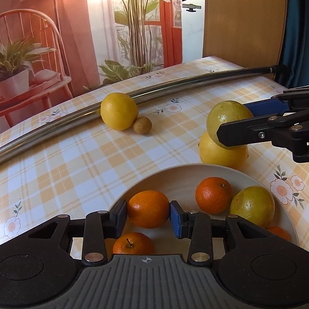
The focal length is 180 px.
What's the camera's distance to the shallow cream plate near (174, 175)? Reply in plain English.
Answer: Roughly 7.6in from the viewpoint.
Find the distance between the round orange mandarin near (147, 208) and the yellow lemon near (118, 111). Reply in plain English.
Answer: Around 6.4in, point to point.
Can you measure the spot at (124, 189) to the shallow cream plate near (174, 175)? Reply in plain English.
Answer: About 2.4in, straight-line.
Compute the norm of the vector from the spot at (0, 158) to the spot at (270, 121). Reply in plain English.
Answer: The distance is about 14.4in.
